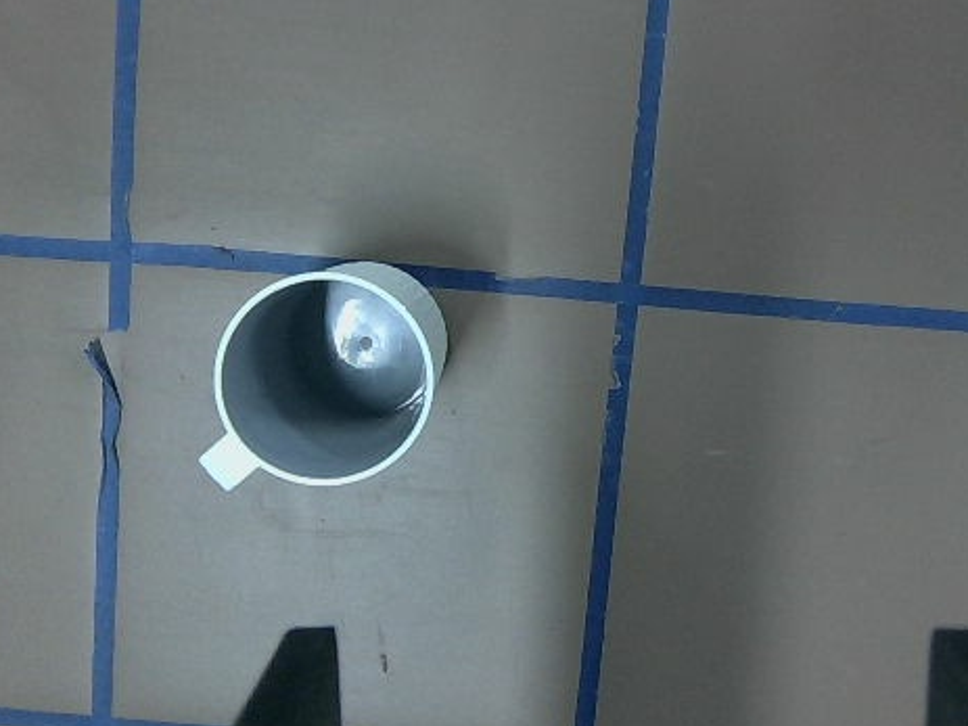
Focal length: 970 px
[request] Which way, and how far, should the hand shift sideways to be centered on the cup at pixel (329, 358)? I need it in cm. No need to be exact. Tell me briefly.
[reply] Around 12 cm to the left.
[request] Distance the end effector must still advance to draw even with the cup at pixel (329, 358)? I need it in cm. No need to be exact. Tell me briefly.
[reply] 30 cm forward.
